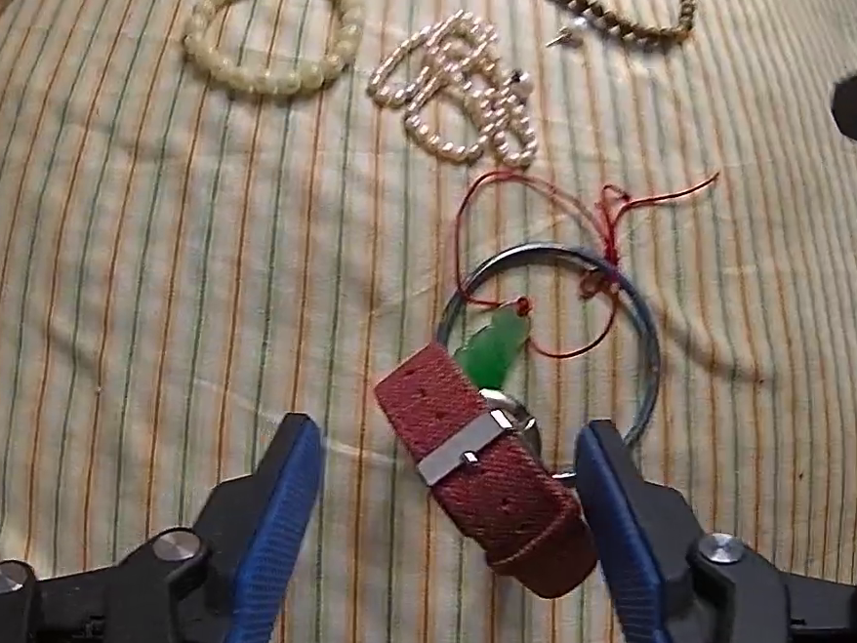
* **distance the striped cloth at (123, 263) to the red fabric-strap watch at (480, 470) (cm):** 11.3
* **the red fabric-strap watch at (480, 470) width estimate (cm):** 1.9
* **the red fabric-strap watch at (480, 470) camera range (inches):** 4.2
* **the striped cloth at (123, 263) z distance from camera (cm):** 15.2
